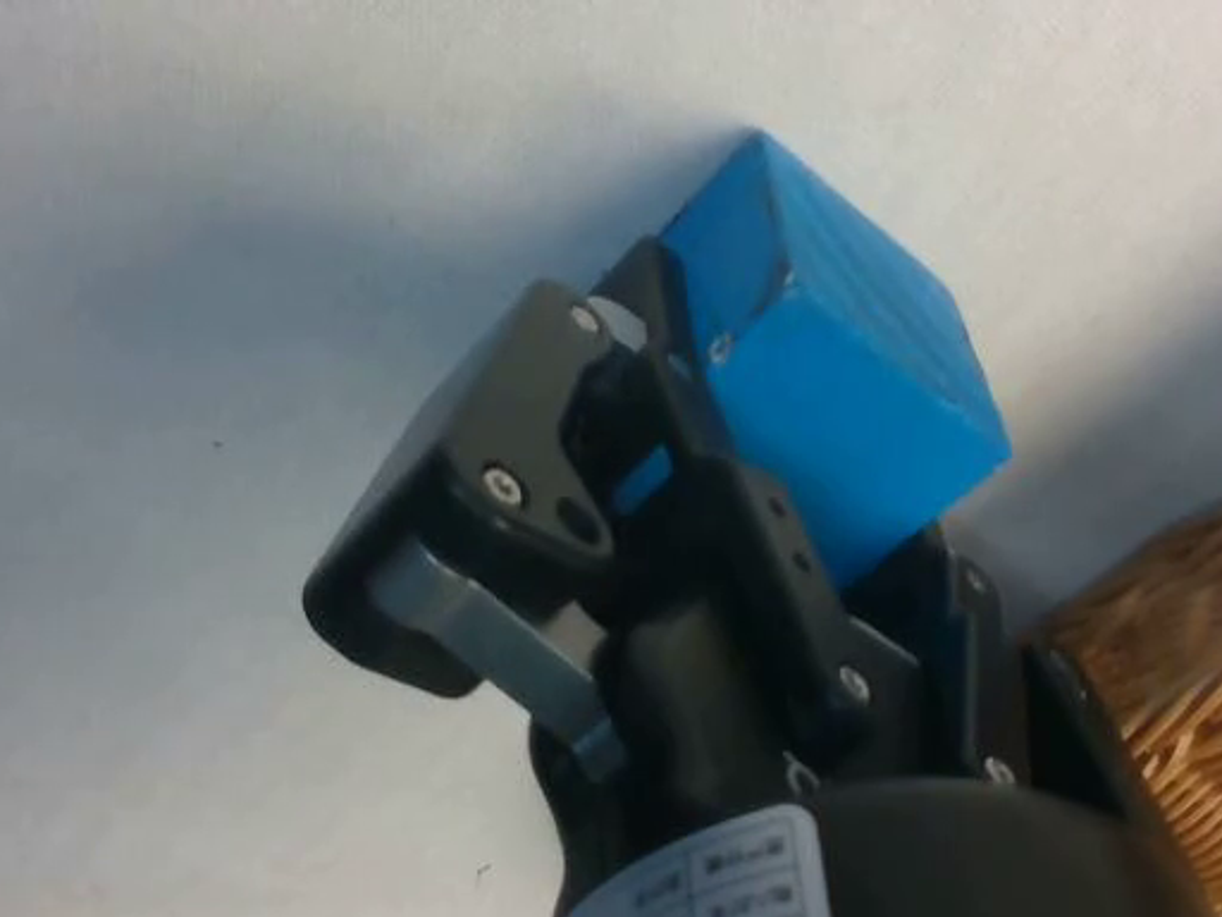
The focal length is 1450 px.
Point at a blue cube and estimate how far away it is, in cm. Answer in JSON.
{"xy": [846, 376], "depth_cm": 21.5}
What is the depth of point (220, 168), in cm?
24.2
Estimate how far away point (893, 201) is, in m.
0.25
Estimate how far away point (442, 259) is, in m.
0.26
